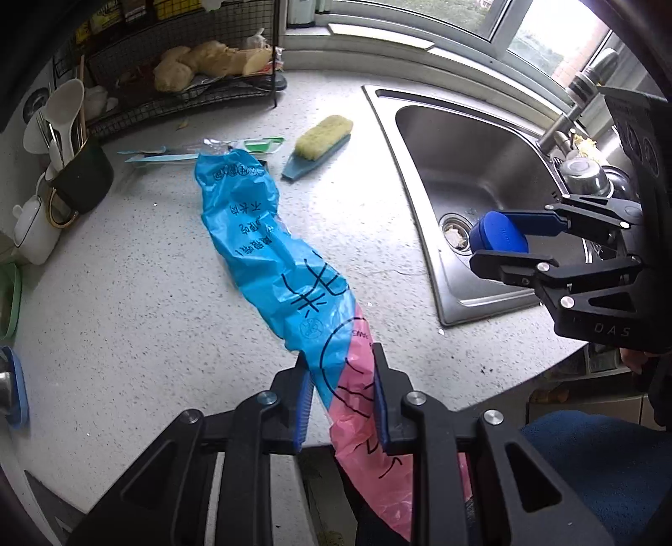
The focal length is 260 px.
Could you estimate how far the long blue-and-pink plastic bag at <261, 243> is from the camera? Reply in plain English. -> The camera is separated from the long blue-and-pink plastic bag at <261, 243> by 3.8 inches.
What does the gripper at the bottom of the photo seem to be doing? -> Handling a plastic bag
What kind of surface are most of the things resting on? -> They are on a white, speckled kitchen countertop.
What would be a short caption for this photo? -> Gripper holding a colourful plastic bag beside a kitchen sink
For the point at <489, 94> and the point at <281, 207>, whose distance to the camera is larger? Reply in plain English. -> Between the point at <489, 94> and the point at <281, 207>, the greater distance from the camera belongs to the point at <489, 94>.
